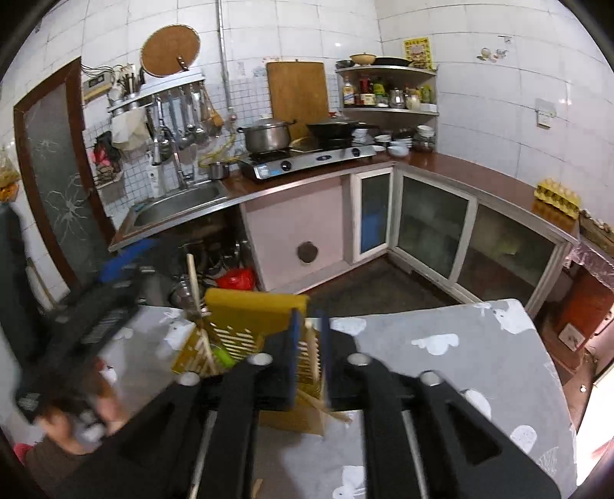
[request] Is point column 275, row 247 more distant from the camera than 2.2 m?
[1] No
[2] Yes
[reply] [1]
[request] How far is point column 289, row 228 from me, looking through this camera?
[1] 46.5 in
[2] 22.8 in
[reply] [1]
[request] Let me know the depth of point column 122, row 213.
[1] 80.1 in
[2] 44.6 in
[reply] [2]
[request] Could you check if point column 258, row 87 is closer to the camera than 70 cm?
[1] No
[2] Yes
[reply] [1]
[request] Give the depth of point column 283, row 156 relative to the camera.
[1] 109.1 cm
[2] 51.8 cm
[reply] [1]
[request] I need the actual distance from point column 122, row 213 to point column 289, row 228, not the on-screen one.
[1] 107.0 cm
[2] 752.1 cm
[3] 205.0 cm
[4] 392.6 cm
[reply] [1]
